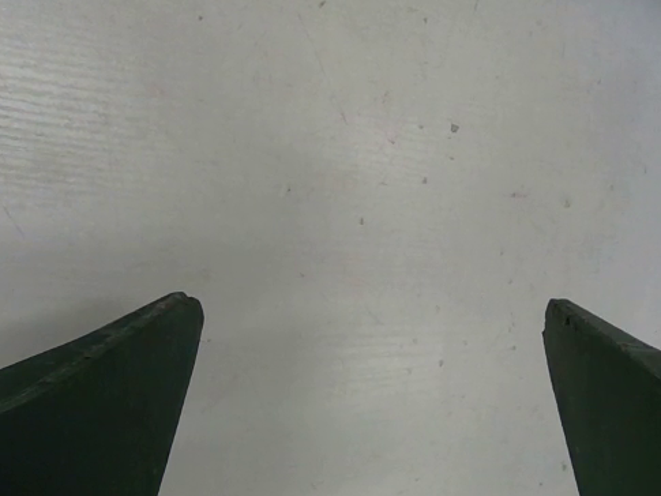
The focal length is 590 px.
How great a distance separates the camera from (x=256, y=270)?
236 millimetres

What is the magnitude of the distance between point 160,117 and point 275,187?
0.165 ft

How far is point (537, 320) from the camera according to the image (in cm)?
31.9

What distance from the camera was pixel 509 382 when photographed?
0.31 metres

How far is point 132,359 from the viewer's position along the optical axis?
0.383 feet

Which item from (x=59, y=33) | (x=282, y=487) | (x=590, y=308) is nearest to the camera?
(x=59, y=33)

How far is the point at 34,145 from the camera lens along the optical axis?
0.20 metres

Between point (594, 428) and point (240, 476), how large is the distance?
0.545ft

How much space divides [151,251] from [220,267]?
0.085 ft

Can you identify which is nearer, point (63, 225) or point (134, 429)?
point (134, 429)

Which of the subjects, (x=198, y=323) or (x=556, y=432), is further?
(x=556, y=432)

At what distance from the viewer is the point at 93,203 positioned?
0.677 ft

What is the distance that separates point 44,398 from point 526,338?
27.3 cm

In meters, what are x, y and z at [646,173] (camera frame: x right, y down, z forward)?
(0.206, -0.048, 0.365)

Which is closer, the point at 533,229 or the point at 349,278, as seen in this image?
the point at 349,278

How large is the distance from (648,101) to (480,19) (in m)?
0.15

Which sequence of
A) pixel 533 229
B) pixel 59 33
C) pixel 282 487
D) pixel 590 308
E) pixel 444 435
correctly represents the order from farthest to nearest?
pixel 590 308 > pixel 533 229 > pixel 444 435 > pixel 282 487 > pixel 59 33

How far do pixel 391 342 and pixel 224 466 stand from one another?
89 millimetres

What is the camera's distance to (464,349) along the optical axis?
0.962ft

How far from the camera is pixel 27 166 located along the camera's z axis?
196 mm

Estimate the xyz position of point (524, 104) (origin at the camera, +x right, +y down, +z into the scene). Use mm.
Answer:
(103, -77, 305)

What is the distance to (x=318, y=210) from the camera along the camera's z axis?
248 mm

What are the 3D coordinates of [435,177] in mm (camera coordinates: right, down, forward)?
(50, -33, 277)
